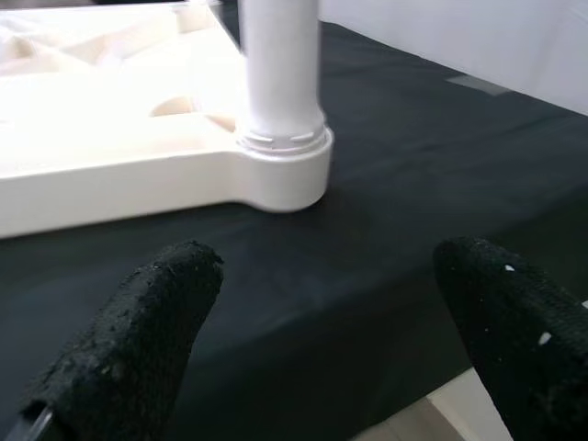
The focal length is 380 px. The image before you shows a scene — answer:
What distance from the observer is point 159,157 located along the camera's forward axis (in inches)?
7.64

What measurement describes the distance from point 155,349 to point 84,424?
1.6 centimetres

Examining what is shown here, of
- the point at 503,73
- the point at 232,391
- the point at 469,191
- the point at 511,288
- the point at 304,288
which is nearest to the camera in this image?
the point at 511,288

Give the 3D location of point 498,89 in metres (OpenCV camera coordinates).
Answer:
(0.219, -0.147, 0.414)

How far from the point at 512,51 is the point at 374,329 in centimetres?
39.9

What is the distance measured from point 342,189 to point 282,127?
6.9 cm

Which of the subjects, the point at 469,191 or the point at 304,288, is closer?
the point at 304,288

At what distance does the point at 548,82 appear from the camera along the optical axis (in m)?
0.396

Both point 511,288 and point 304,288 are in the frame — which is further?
point 304,288

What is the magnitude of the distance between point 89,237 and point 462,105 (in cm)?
34.2

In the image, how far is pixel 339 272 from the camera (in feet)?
0.615

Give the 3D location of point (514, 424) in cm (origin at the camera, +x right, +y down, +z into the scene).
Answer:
(3.9, 3.7, 6.9)

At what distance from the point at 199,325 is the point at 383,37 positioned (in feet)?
1.980

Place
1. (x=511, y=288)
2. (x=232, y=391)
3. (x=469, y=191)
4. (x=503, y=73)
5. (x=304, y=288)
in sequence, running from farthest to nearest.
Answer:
(x=503, y=73) > (x=469, y=191) > (x=304, y=288) > (x=232, y=391) > (x=511, y=288)

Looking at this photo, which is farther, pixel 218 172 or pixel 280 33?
pixel 218 172

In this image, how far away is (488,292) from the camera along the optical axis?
0.249 ft

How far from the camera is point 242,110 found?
0.665 ft

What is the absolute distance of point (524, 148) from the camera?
29.6cm

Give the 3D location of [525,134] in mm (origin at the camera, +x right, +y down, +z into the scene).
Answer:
(191, -74, 318)

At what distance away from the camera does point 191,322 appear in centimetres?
8.4

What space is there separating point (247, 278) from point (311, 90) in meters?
0.097

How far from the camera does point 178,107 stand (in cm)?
25.5

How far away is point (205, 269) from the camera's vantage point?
0.305 feet
